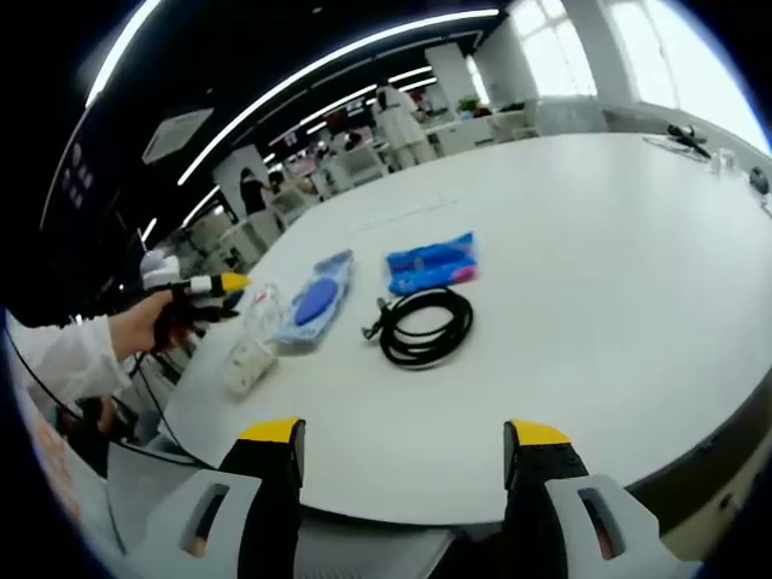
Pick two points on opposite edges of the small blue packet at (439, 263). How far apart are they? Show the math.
Physical size ≈ 13.0 cm
Endpoints: (387, 277), (474, 255)
Size in pixels = √((474 - 387)² + (277 - 255)²) = 90 px
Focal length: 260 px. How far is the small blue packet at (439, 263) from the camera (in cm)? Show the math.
Distance = focal length × physical size / size in pixels = 260 × 13.0 / 90 = 37.6 cm
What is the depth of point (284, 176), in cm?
241.4
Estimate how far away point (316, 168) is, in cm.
330.5
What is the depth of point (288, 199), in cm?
256.8
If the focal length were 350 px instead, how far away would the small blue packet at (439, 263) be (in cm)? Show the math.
Distance = focal length × physical size / size in pixels = 350 × 13.0 / 90 = 50.6 cm
